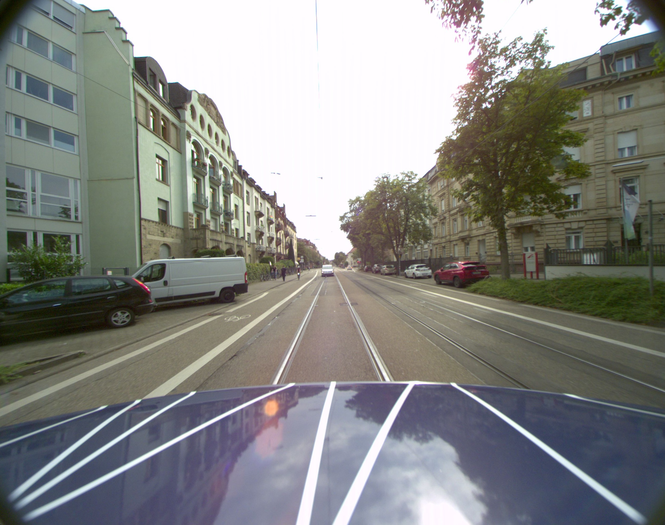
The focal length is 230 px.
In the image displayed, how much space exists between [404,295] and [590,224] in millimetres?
20353

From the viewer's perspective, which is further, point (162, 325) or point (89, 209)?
point (89, 209)

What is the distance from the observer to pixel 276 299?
12.6m

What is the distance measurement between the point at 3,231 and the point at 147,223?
758 centimetres

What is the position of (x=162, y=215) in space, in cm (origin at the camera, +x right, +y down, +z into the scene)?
(-1412, -403, 1919)

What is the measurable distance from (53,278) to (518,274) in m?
31.9

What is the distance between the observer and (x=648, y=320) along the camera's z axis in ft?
18.6

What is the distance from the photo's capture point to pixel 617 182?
63.8 feet

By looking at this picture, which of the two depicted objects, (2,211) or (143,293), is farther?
(2,211)

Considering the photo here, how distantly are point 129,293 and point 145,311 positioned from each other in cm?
70

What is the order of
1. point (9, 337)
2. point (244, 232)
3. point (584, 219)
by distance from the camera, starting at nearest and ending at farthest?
point (9, 337)
point (584, 219)
point (244, 232)

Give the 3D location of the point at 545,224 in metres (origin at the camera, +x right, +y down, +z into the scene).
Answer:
(19.38, -3.69, 21.39)

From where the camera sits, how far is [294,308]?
31.6ft

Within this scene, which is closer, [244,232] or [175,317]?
[175,317]

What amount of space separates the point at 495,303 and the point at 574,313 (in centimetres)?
277

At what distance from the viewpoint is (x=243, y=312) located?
9403 mm

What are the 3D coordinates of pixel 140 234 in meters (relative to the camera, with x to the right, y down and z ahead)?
(-13.55, -2.11, 16.33)

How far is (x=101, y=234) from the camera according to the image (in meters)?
16.0

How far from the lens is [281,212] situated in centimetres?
6541

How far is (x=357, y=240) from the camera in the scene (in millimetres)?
53780

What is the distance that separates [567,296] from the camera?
26.1 feet

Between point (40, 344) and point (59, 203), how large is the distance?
18.3 meters

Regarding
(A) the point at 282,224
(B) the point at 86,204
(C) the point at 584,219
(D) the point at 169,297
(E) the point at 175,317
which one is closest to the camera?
(E) the point at 175,317
